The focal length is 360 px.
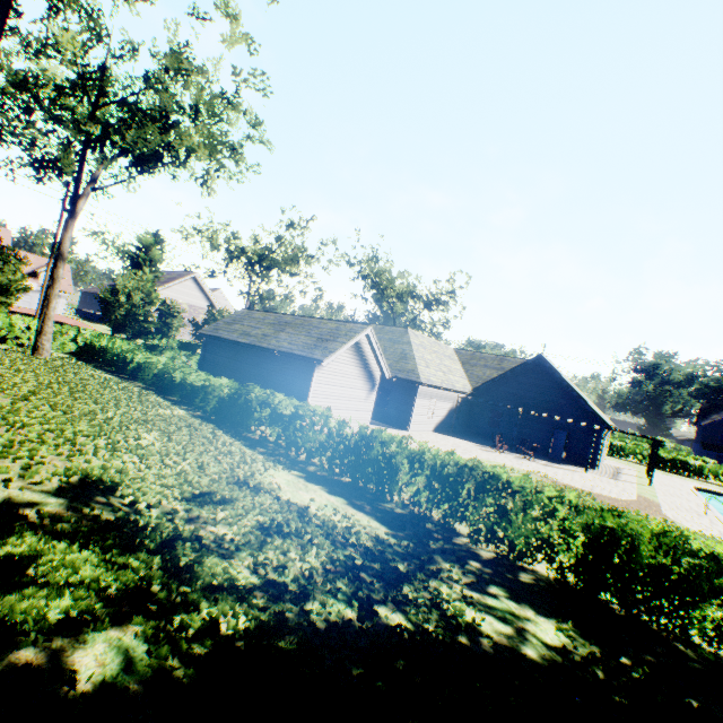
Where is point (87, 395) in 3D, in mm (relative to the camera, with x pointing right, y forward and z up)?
(-8602, 11352, -1082)

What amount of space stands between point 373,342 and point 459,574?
1314 cm

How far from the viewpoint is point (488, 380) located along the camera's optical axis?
31234 mm

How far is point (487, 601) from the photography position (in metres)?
6.13

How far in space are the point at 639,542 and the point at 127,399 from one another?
15.3m

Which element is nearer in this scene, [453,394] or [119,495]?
[119,495]

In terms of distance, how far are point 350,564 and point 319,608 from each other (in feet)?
4.98

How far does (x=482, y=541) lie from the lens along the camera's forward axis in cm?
852

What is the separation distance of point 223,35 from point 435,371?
23664 millimetres

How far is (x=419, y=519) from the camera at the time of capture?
9367mm

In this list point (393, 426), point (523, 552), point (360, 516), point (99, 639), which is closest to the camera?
point (99, 639)

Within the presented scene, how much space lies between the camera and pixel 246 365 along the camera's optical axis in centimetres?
1983

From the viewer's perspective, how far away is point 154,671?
9.07 ft

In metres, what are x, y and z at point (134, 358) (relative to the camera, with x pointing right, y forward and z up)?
(-13.00, 20.75, 0.16)

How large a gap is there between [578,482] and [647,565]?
1533 cm

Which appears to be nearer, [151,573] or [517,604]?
[151,573]

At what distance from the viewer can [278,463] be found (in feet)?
35.6

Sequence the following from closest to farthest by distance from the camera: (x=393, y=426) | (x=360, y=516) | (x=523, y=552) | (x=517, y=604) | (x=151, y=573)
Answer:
1. (x=151, y=573)
2. (x=517, y=604)
3. (x=523, y=552)
4. (x=360, y=516)
5. (x=393, y=426)

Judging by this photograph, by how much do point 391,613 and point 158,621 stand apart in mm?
2967

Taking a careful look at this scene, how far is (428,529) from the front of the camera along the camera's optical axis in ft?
28.9

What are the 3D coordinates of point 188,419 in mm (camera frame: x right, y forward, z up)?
(-6075, 12664, -2038)

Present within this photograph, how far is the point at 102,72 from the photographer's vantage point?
18.7 metres

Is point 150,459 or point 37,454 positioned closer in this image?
point 37,454
